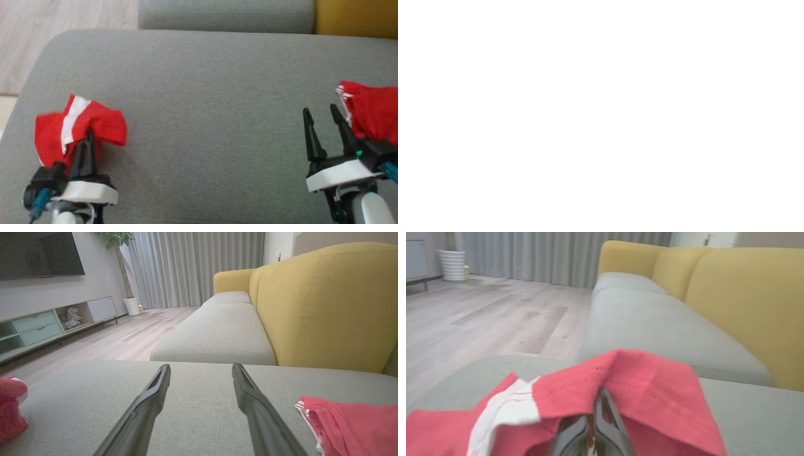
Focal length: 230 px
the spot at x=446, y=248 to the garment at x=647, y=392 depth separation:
2.89 meters.
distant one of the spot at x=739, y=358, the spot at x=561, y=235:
The spot at x=561, y=235.
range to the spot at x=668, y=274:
2.09 meters.
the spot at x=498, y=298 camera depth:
2.48 meters.
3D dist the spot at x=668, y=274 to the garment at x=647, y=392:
2.14 meters.
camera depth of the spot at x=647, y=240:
3.63 meters.
